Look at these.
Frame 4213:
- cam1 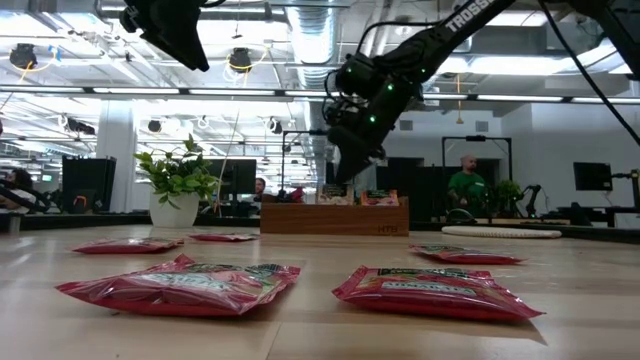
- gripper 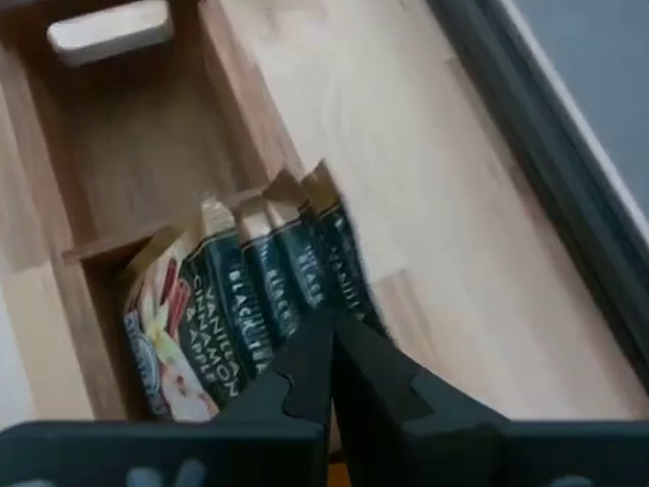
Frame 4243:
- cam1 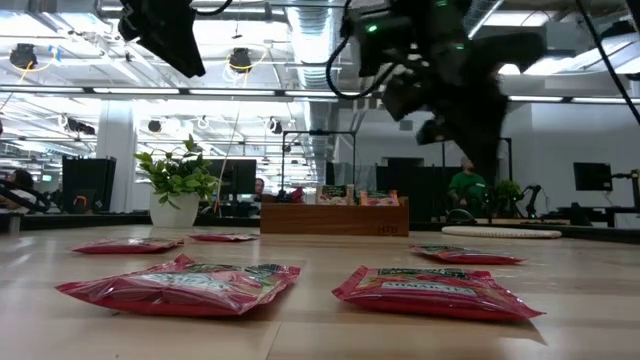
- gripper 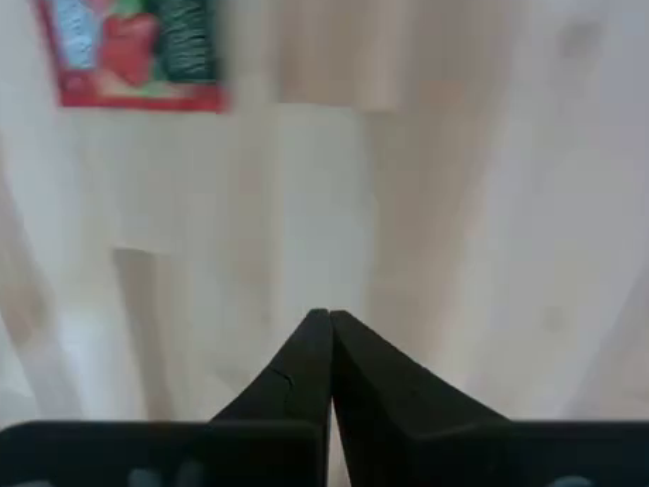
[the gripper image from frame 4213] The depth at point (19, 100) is 0.138 m.
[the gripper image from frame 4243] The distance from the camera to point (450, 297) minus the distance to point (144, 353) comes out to -0.049 m.
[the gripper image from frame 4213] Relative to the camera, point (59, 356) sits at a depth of 0.164 m.
